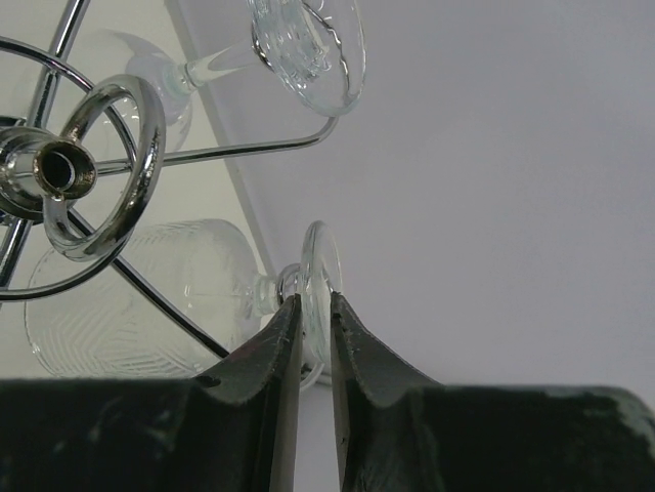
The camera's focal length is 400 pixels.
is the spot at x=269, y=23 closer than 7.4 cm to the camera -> No.
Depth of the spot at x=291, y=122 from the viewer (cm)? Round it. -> In camera coordinates, the spot at x=291, y=122 has a depth of 53 cm.
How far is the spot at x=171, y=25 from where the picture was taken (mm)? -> Seen from the camera, the spot at x=171, y=25 lies at a depth of 482 mm.
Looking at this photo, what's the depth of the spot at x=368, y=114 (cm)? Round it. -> The z-distance from the camera to the spot at x=368, y=114 is 47 cm.
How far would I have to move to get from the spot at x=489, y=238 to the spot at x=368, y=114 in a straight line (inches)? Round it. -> Measured in 3D, the distance from the spot at x=489, y=238 to the spot at x=368, y=114 is 8 in.
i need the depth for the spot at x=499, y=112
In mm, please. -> The depth of the spot at x=499, y=112 is 407 mm.
